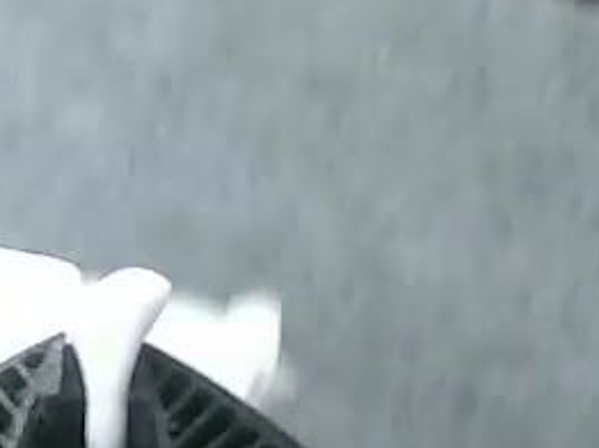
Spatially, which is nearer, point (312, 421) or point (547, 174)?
point (312, 421)

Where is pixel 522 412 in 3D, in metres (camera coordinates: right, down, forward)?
(0.058, 0.050, 0.288)

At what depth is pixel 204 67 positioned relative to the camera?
11.88 inches

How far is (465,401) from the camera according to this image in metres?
0.286

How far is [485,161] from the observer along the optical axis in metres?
0.310

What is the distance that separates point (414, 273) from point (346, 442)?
5.1cm

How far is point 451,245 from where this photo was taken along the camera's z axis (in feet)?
0.982

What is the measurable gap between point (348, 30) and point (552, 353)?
109mm

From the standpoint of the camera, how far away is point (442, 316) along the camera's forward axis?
29.2cm

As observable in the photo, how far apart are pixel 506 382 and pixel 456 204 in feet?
0.168

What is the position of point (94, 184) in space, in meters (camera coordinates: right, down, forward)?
(-0.057, -0.011, 0.284)

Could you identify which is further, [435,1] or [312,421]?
[435,1]

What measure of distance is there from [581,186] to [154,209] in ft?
0.406

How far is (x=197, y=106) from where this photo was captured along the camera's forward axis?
0.297m

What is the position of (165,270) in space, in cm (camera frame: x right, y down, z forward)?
(-3.6, 1.3, 28.0)

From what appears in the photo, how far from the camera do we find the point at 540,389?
0.291 m

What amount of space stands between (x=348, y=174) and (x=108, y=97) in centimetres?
7.2

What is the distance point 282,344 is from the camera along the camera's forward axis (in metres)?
0.281

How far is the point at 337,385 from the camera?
0.919 ft
